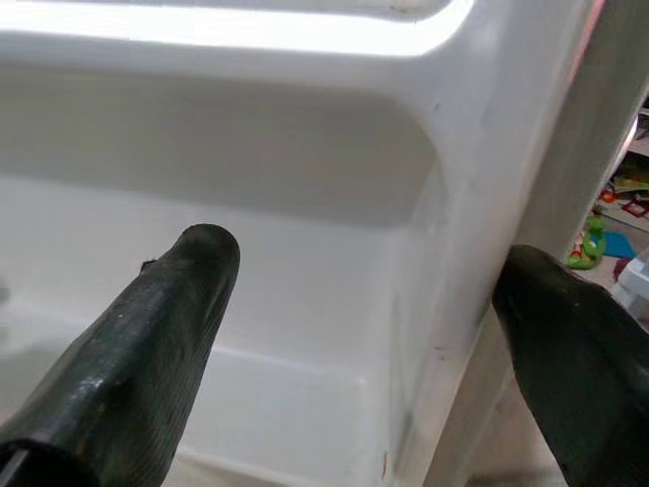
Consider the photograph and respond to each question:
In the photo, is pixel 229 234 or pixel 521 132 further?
pixel 229 234

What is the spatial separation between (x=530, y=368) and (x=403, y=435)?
2.78 inches

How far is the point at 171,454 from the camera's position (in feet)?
0.216

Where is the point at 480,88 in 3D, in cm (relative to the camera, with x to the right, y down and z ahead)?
(2.6, -2.5, 6.9)

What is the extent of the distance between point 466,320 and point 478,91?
0.052 m

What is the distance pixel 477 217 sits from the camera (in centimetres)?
8.3

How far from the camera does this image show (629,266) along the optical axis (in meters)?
0.877

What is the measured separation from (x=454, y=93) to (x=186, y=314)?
0.200 feet

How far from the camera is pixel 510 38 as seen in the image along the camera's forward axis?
64 mm

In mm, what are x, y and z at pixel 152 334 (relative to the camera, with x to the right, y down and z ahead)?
(-26, 15, 62)

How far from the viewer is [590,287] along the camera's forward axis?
0.253 ft

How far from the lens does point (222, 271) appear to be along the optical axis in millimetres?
91

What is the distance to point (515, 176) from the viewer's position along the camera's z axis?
0.248 feet

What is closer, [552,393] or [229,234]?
[552,393]

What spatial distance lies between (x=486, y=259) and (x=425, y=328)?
2.9 cm

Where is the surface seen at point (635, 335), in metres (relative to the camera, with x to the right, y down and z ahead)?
(0.045, 0.014, 0.058)

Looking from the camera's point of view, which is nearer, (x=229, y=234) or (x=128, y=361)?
(x=128, y=361)

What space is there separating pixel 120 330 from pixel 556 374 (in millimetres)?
73

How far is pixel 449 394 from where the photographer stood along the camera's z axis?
112 mm

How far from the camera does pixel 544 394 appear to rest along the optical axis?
0.244 ft
